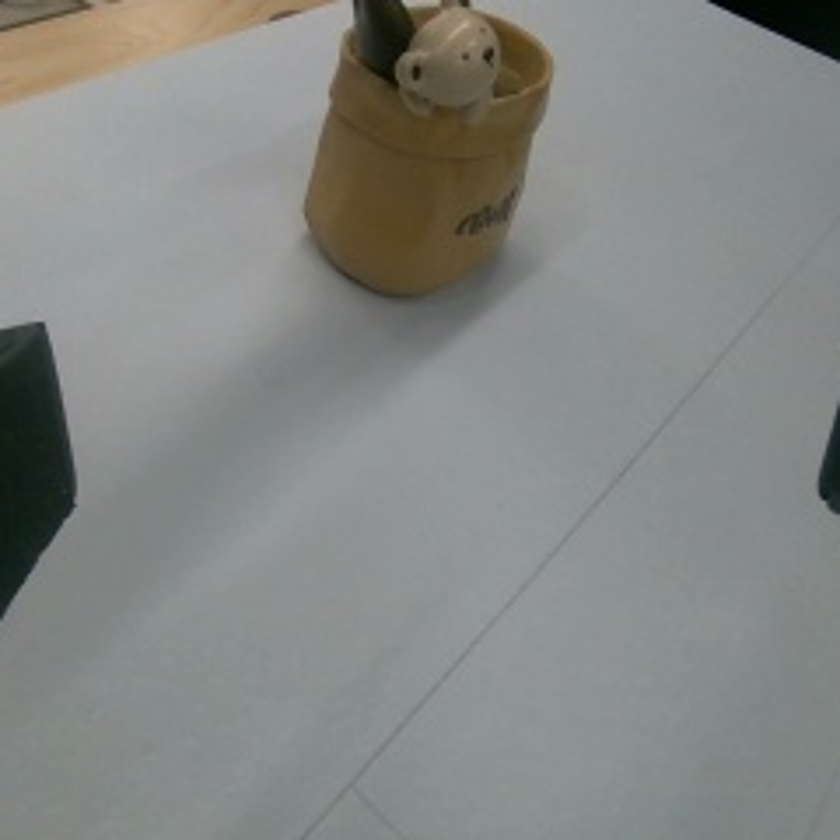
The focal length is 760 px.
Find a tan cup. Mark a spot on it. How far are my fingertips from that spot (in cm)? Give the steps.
Where the fingertips would meet: at (432, 387), depth ≈ 10.8 cm
Tan cup: at (418, 176), depth ≈ 25.0 cm
Forward = object depth - fingertip depth = 25.0 - 10.8 = 14.2 cm
Right of the fingertips ≈ 0.2 cm
Down from the fingertips ≈ -7.6 cm
Straight-line distance = √(forward² + right² + down²) = √(14.2² + 0.2² + (-7.6)²) = 16.1 cm
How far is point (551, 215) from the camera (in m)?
0.341
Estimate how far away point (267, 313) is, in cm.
27.6
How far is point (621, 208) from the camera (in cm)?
35.2
